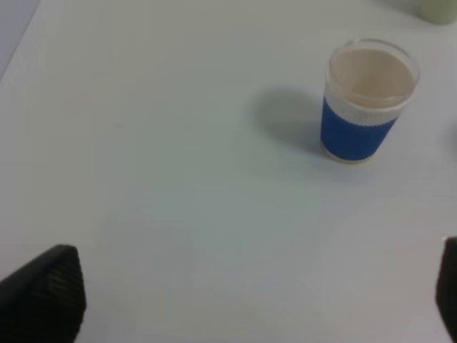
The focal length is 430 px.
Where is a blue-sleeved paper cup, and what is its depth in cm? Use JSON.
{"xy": [365, 107], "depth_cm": 32.3}
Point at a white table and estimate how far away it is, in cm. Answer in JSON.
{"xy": [178, 179], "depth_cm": 38.6}
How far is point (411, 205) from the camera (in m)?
0.373
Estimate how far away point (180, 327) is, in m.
0.304
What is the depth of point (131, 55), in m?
0.483
